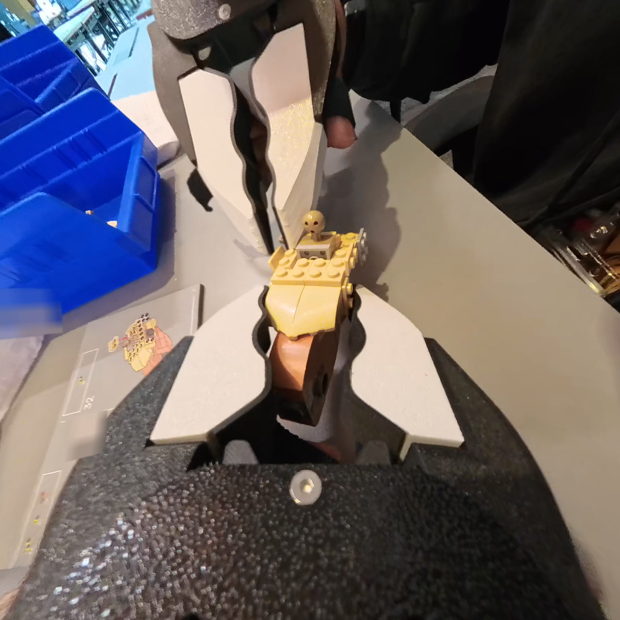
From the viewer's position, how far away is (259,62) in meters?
0.116

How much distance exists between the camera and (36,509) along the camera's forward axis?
17.6cm

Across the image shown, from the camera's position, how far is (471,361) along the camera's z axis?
144 millimetres

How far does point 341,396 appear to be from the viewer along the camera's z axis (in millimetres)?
155

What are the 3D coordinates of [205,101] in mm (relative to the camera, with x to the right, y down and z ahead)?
(-50, -100, 124)

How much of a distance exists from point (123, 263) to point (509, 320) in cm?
31.1

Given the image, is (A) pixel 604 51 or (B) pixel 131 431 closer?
(B) pixel 131 431

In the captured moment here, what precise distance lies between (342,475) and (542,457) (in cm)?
12.3

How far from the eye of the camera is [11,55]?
48.7cm

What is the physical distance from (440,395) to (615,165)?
17.3 cm

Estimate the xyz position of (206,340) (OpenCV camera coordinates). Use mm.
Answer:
(-36, 11, 90)

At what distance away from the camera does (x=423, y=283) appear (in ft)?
0.570

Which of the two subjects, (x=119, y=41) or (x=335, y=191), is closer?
(x=335, y=191)

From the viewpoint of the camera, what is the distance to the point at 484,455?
0.058 metres

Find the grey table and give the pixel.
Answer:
(453, 268)

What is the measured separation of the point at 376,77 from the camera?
21.6 centimetres

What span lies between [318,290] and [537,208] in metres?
0.187

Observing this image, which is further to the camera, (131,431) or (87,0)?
(87,0)
